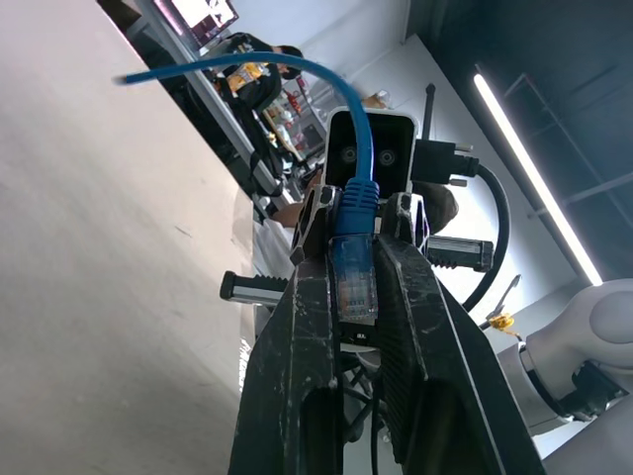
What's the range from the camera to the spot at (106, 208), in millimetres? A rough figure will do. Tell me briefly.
About 258 mm from the camera.
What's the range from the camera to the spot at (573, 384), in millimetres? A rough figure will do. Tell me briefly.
266 mm, roughly.
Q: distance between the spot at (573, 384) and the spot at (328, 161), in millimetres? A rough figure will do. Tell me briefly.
approx 234 mm
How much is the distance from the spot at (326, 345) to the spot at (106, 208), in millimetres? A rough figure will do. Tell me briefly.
approx 245 mm
